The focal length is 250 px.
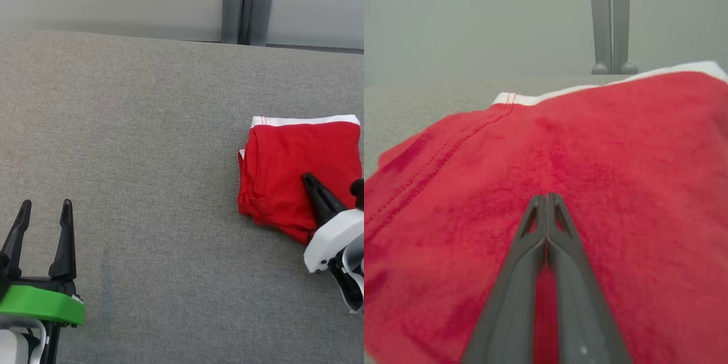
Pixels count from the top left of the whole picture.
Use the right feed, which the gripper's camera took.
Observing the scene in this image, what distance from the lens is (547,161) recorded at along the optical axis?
12.3cm

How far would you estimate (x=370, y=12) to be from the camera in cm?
69.1

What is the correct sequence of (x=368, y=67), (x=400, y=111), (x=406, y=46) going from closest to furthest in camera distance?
(x=400, y=111) < (x=406, y=46) < (x=368, y=67)

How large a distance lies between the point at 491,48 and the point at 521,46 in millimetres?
90

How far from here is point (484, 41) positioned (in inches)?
25.32

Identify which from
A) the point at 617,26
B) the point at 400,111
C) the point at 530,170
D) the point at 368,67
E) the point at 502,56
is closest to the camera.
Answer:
the point at 530,170

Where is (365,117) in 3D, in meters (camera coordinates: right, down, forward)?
(-0.247, -0.089, 0.329)

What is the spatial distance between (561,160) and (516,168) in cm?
2.2

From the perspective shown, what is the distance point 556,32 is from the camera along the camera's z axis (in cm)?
56.8

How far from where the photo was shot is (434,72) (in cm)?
77.6

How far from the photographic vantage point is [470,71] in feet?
2.388

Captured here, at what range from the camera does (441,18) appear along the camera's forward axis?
63.6cm

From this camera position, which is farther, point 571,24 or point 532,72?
point 532,72

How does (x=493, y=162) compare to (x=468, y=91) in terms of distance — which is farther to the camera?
(x=468, y=91)

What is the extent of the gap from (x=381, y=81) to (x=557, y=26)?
0.716 metres

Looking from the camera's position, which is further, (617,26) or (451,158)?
(617,26)

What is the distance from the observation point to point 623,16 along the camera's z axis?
19.82 inches

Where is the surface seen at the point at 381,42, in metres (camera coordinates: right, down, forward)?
(-0.524, -0.446, 0.759)

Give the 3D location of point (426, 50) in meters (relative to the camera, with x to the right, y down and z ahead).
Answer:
(-0.358, -0.395, 0.726)

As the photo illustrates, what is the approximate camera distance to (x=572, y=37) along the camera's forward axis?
56.5cm

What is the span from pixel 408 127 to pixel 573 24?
44.7 centimetres

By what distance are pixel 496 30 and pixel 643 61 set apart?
14.24 inches

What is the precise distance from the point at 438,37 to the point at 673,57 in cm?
60.8
